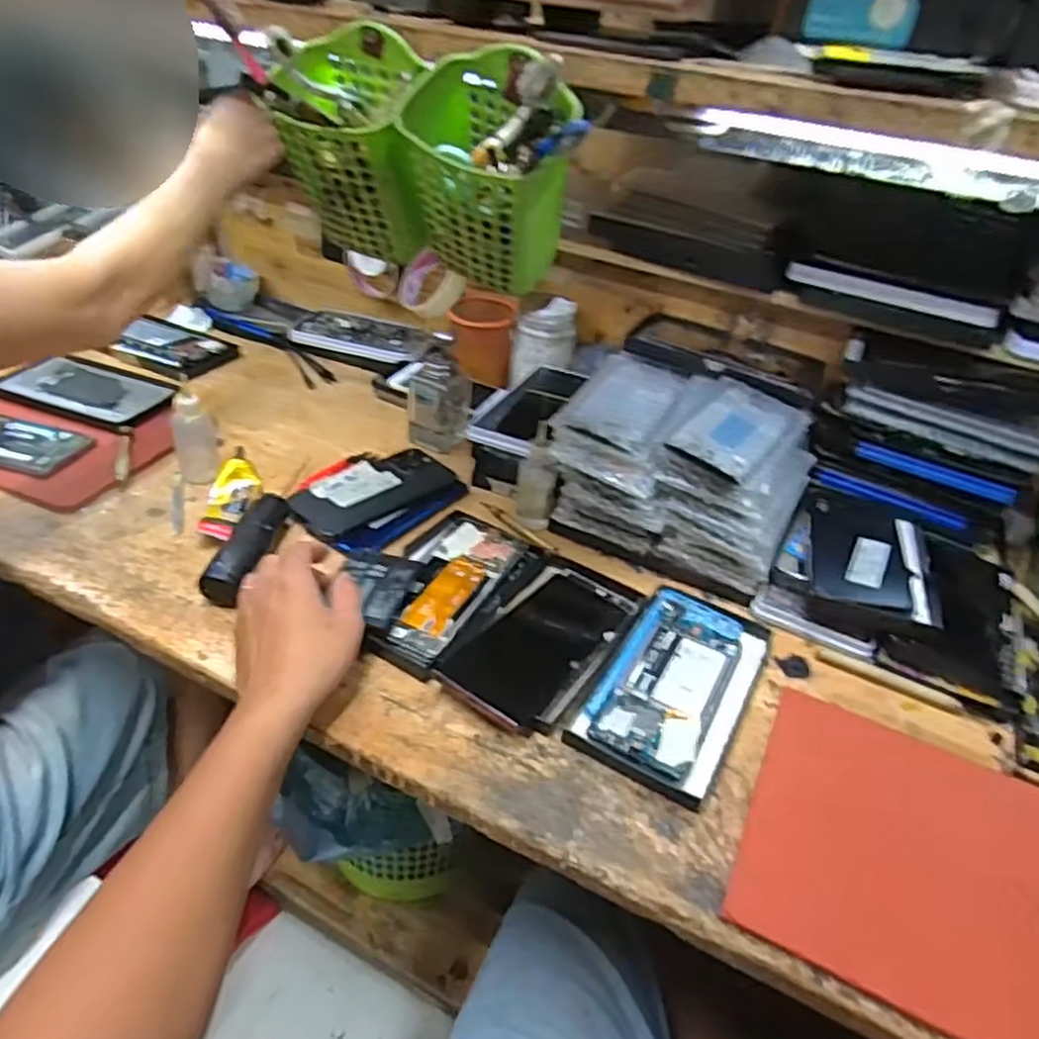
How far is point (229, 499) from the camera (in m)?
0.682
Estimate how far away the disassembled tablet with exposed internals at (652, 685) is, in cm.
56.4
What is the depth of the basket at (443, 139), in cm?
47.4
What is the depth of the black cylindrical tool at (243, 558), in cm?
61.6
